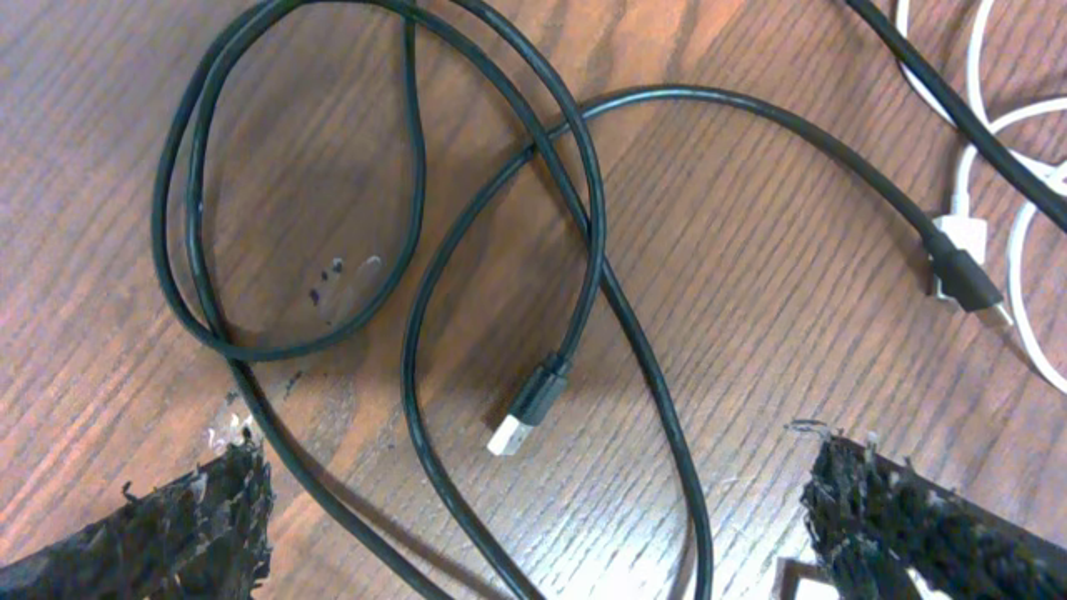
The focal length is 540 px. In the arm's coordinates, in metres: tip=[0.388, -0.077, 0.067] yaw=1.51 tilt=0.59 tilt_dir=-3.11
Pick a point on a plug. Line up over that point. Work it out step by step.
Plug: pixel (546, 382)
Where the gripper would land: (542, 447)
Gap right in the picture ~ 0.001 m
Gap up in the picture ~ 0.020 m
Picture right, in the arm's axes = (cos(yaw), sin(yaw)) = (cos(1.51), sin(1.51)) = (0.061, 0.998)
Picture up, in the arm's axes = (-sin(yaw), cos(yaw)) = (-0.998, 0.061)
Move = gap right * picture right + gap up * picture up = 0.001 * (0.061, 0.998) + 0.020 * (-0.998, 0.061) = (-0.020, 0.002) m
Goal = tip + move = (0.388, -0.077) + (-0.020, 0.002) = (0.368, -0.075) m
Length of the move = sqrt((-0.020)**2 + 0.002**2) = 0.02010 m
Lined up to begin with (within 0.02 m)? 0.02010 >= 0.02, so no
